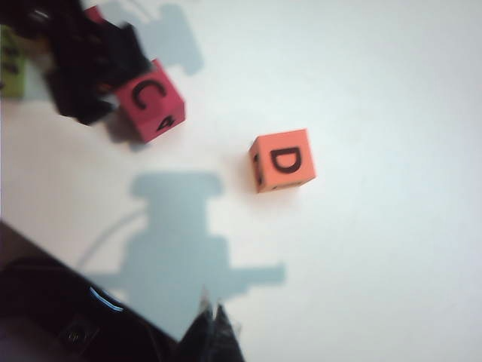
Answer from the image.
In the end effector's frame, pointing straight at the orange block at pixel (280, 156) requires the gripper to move down.
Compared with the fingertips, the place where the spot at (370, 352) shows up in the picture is lower.
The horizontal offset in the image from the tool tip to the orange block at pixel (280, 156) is 1.5 in right.
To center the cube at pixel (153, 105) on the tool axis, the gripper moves 3.3 in left and 1.1 in down.
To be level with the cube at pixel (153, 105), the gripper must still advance 9.8 in.
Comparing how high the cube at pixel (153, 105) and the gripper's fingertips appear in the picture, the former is higher.
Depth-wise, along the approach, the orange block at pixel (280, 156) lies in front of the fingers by 9.2 in.
